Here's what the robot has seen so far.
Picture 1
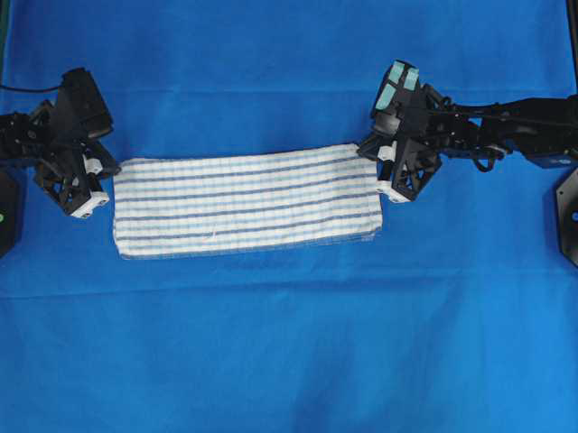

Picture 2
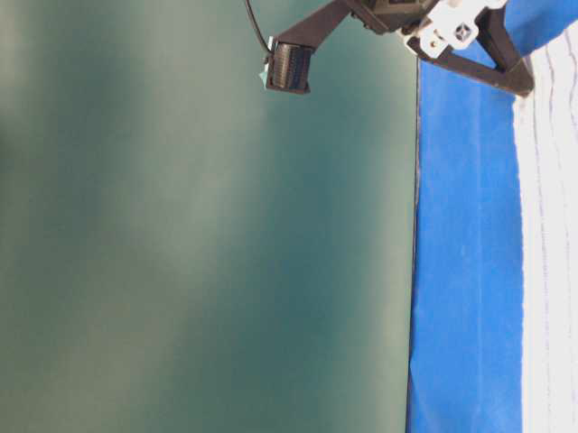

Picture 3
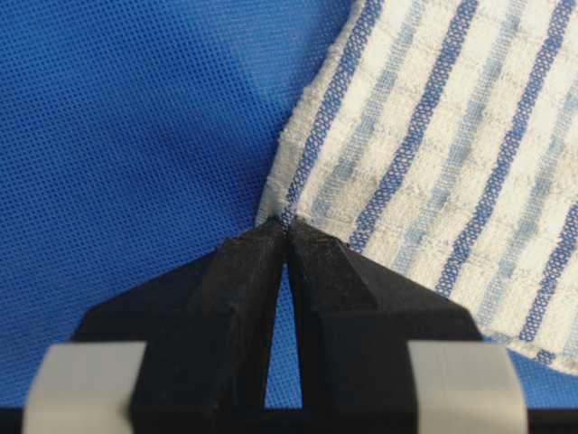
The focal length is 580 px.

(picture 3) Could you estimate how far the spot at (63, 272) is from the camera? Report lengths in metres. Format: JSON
{"result_m": 0.146}
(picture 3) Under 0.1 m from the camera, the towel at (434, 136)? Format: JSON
{"result": false}
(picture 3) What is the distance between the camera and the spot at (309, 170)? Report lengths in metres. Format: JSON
{"result_m": 0.146}
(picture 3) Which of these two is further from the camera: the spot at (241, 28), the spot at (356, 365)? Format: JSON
{"result": "spot at (241, 28)"}
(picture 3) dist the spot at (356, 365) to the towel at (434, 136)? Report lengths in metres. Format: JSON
{"result_m": 0.099}
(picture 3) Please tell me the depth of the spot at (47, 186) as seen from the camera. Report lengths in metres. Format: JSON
{"result_m": 0.145}
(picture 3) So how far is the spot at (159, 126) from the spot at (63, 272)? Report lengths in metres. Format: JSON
{"result_m": 0.045}
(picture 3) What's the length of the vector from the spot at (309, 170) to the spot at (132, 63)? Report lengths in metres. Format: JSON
{"result_m": 0.053}
